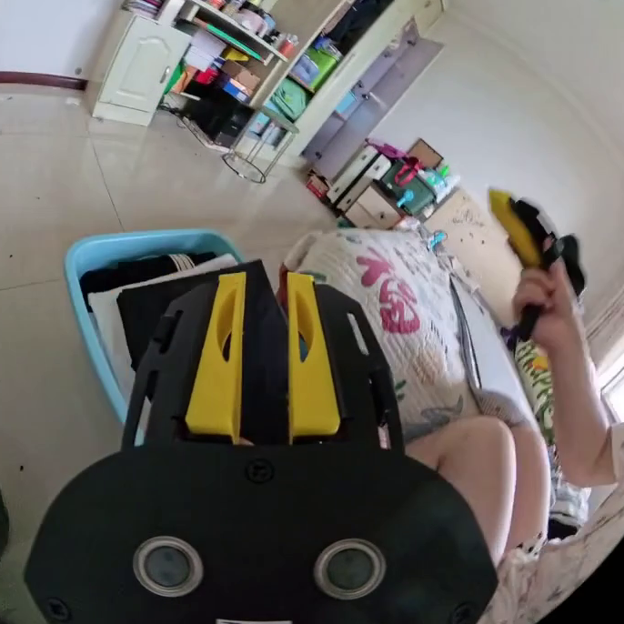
<question>nearer the camera? pixel <323, 367> or pixel <467, 238></question>
<answer>Pixel <323, 367>.</answer>
<question>How much distance separates the camera from pixel <143, 75>?</question>
<answer>1.13 meters.</answer>
<question>Estimate the real-world distance between pixel <325, 70> and pixel <446, 152>.</question>
<answer>1.71 meters.</answer>
<question>I need to know which is nearer the camera, pixel <468, 250> or pixel <325, 70>.</question>
<answer>Pixel <325, 70>.</answer>
<question>Distance of pixel <468, 250> relative to pixel <482, 294>?</question>
<answer>0.56 meters.</answer>
<question>How far is pixel <482, 294> from where the picture was taken?</question>
<answer>2.87 meters.</answer>
<question>I want to know how far pixel <446, 152> is from the camera.</question>
<answer>2.52 meters.</answer>
